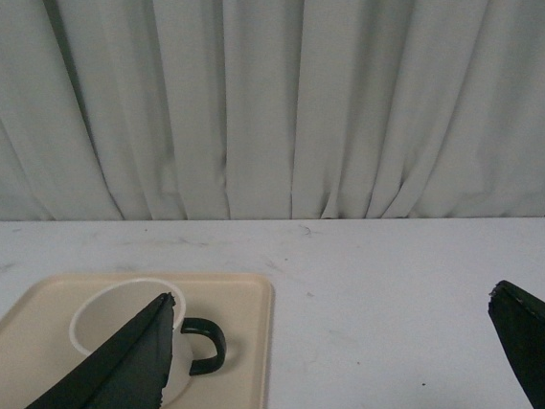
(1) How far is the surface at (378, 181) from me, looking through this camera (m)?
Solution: The surface at (378, 181) sits about 0.573 m away.
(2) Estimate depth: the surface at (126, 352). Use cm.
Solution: Somewhere near 7.6 cm.
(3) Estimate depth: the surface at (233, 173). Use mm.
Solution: Maybe 575 mm.
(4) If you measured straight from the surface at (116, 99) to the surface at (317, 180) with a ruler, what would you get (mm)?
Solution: Estimated: 304 mm.
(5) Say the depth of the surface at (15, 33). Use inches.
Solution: I'd say 18.6 in.
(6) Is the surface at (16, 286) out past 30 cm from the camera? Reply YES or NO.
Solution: YES
